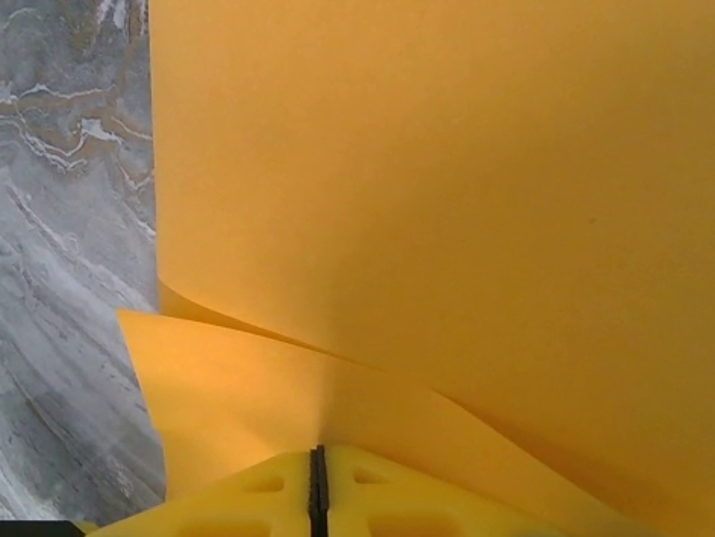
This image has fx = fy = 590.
3D distance between the point at (x=686, y=511) and the point at (x=11, y=422) ... 0.17m
estimated 3D distance, the point at (x=479, y=307) to the point at (x=202, y=383) ... 0.05m
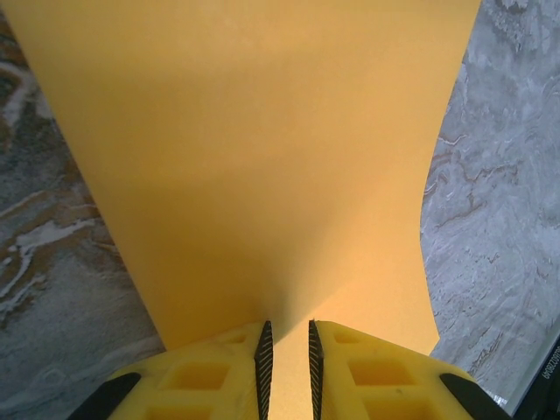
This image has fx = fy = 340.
3D distance between the point at (x=241, y=182) and the point at (x=528, y=35) ... 0.18m
estimated 3D distance, the point at (x=241, y=280) to the point at (x=367, y=102) ... 0.06m
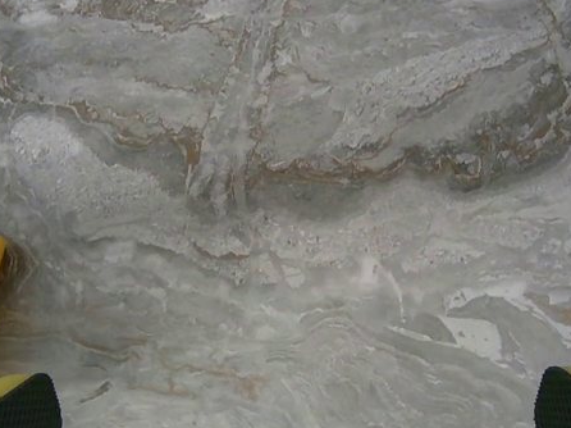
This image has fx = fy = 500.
3D distance between the point at (x=257, y=155) and the point at (x=403, y=217) ... 0.11m
estimated 3D distance, the point at (x=176, y=213) to the point at (x=329, y=185) ... 0.11m
